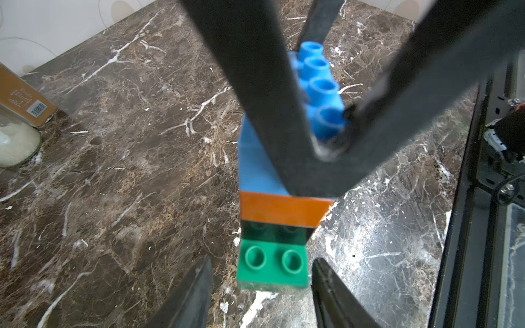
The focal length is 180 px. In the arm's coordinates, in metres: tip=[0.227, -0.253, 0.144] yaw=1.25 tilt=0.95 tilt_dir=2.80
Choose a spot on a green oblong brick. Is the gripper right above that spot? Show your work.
Green oblong brick: pixel (272, 263)
Spot straight below the gripper: (260, 268)
Error right in the picture ≈ 0.005 m
Error up in the picture ≈ 0.002 m
Picture right, in the arm's axes = (cos(yaw), sin(yaw)) = (cos(1.25), sin(1.25)) = (0.315, 0.949)
Picture up, in the arm's axes = (-sin(yaw), cos(yaw)) = (-0.949, 0.315)
Move = error right × picture right + error up × picture up = 0.005 × (0.315, 0.949) + 0.002 × (-0.949, 0.315) = (0.000, 0.005) m
Target = tip + move = (0.227, -0.253) + (0.000, 0.005) = (0.227, -0.248) m
Length of the move = √(0.000² + 0.005²) = 0.005 m
Lined up (within 0.02 m)? 0.005 < 0.02, so yes
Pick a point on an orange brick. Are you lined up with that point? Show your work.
Orange brick: pixel (284, 211)
Spot straight below the gripper: (260, 268)
Error right in the picture ≈ 0.008 m
Error up in the picture ≈ 0.016 m
Picture right, in the arm's axes = (cos(yaw), sin(yaw)) = (cos(1.25), sin(1.25)) = (0.315, 0.949)
Picture up, in the arm's axes = (-sin(yaw), cos(yaw)) = (-0.949, 0.315)
Move = error right × picture right + error up × picture up = 0.008 × (0.315, 0.949) + 0.016 × (-0.949, 0.315) = (-0.013, 0.013) m
Target = tip + move = (0.227, -0.253) + (-0.013, 0.013) = (0.214, -0.240) m
Length of the move = √((-0.013)² + 0.013²) = 0.018 m
Lined up (within 0.02 m)? 0.018 < 0.02, so yes
